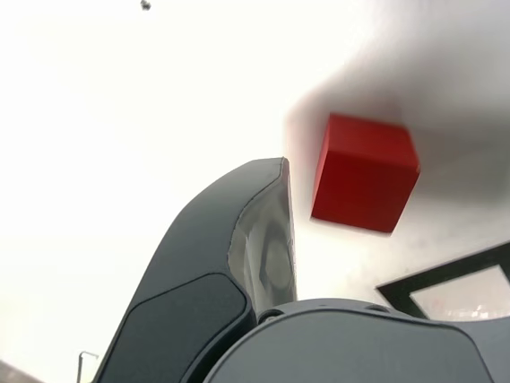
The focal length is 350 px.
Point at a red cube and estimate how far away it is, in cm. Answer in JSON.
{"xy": [369, 167], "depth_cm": 14.8}
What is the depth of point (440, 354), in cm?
5.3
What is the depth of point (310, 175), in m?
0.202
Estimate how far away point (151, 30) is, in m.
0.164
